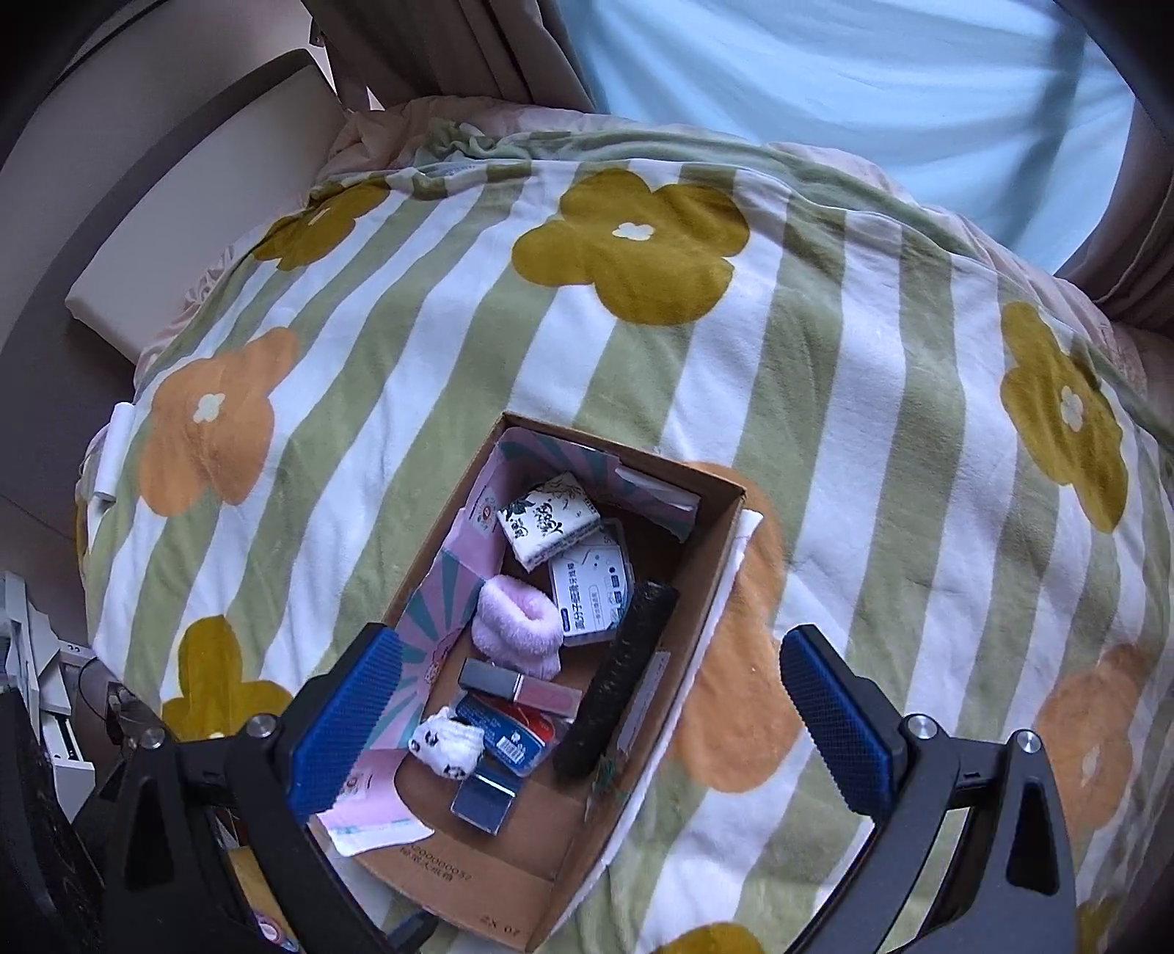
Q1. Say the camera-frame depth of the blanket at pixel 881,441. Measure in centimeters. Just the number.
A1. 32.0

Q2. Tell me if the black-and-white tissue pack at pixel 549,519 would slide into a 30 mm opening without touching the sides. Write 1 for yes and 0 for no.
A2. 0

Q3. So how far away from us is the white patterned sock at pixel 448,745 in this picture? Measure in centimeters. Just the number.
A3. 24.2

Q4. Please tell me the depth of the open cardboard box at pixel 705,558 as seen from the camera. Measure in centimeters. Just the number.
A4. 26.2

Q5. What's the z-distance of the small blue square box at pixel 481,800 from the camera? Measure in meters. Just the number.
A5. 0.243

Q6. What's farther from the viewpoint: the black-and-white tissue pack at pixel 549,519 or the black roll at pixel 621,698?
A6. black-and-white tissue pack

